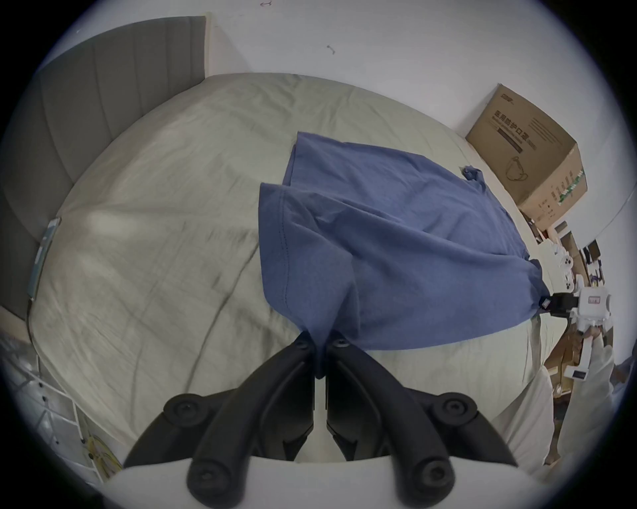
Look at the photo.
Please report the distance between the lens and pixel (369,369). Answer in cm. It's 6.6 cm away.
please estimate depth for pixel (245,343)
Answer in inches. I'd say 5.1 in.
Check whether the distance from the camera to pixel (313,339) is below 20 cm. yes
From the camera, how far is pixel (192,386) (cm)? 10.2 cm or so.
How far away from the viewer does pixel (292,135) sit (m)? 0.279 m or so.
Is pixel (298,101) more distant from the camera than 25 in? no
